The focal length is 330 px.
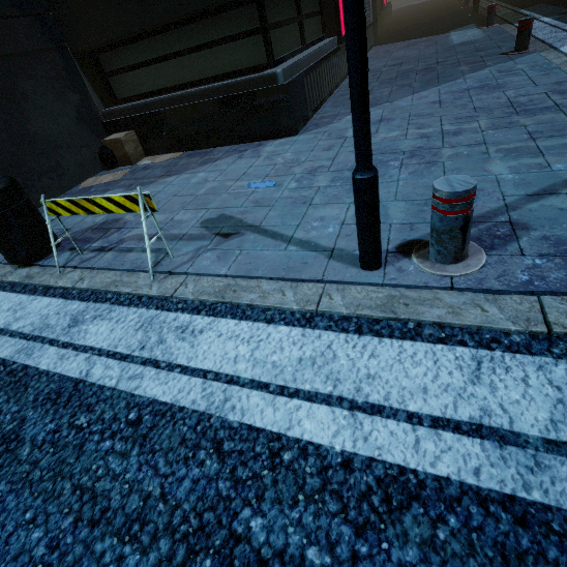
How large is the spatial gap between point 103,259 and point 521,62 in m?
7.66

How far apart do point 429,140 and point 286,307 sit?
315 cm

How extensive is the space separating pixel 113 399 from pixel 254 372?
2.97 ft

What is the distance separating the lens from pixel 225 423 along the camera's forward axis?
5.87 ft

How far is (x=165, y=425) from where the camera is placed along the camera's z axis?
185 centimetres

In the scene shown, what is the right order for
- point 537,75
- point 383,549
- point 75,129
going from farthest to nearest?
point 75,129 → point 537,75 → point 383,549

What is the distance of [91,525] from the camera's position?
1.53 meters

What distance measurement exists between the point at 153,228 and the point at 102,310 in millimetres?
1307

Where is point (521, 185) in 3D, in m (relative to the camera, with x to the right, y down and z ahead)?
(2.01, -0.84, 2.88)

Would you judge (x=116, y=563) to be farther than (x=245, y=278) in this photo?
No

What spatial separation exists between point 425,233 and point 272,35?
15.8 feet

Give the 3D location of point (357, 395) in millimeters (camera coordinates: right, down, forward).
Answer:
(375, 573, 1767)

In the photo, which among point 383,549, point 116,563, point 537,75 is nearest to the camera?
point 383,549

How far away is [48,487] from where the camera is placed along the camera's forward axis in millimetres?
1704

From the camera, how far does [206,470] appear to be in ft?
5.33

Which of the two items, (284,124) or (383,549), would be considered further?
(284,124)

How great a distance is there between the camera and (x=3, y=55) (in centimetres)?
477

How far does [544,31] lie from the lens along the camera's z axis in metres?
7.92

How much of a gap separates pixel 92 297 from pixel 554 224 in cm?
381

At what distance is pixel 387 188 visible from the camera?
10.9 feet

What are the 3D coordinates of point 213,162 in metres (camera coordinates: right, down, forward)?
(-1.17, -2.00, 5.30)

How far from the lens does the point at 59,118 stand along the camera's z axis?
565 cm

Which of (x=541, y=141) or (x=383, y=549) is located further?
(x=541, y=141)
